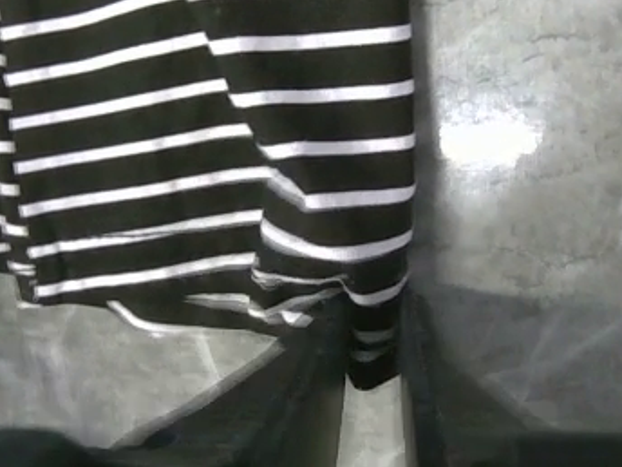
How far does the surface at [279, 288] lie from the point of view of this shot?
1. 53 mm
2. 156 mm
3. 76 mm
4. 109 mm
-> 2
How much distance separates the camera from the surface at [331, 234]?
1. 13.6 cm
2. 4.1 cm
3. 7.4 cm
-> 1
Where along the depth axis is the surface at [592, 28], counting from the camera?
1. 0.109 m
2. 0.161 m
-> 1
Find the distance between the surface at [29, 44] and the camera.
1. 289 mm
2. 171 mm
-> 2
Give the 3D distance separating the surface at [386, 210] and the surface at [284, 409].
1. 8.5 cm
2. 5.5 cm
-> 2
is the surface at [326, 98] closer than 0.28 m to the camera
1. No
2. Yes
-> 2
